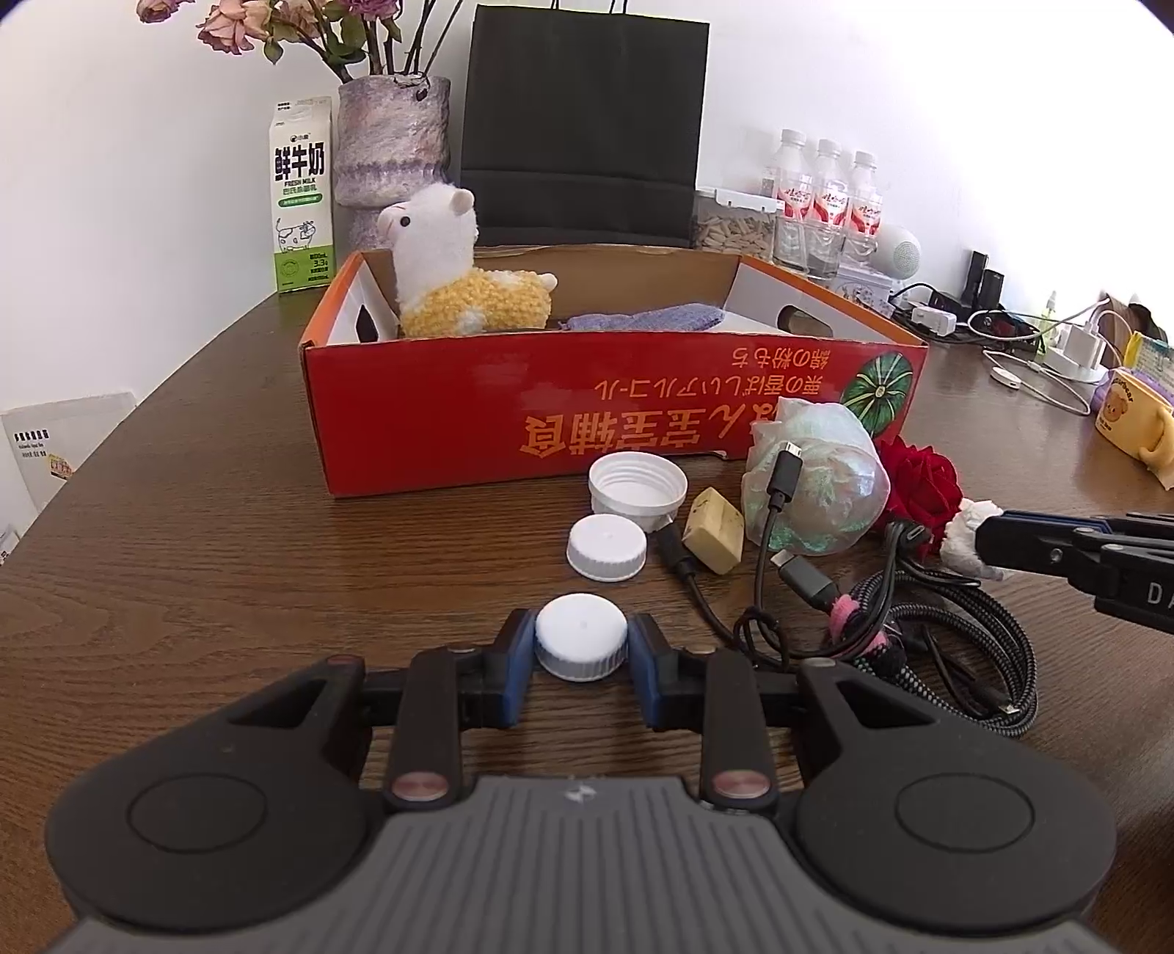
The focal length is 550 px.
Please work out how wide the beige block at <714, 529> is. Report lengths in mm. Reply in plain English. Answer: The estimated width of the beige block at <714, 529> is 27mm.
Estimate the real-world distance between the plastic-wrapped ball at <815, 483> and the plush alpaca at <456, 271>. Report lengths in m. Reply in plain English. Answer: A straight line from the plastic-wrapped ball at <815, 483> to the plush alpaca at <456, 271> would be 0.254m long.
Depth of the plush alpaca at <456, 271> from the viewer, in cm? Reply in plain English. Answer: The plush alpaca at <456, 271> sits 32.4cm from the camera.
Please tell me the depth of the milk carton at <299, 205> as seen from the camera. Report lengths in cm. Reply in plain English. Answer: From the viewpoint of this photo, the milk carton at <299, 205> is 49.2cm away.
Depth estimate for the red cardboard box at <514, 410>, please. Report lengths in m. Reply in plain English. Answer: Seen from the camera, the red cardboard box at <514, 410> lies at a depth of 0.221m.
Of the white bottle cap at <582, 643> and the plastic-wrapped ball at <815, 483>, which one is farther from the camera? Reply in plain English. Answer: Comparing the plastic-wrapped ball at <815, 483> with the white bottle cap at <582, 643>, the object at greater depth is the plastic-wrapped ball.
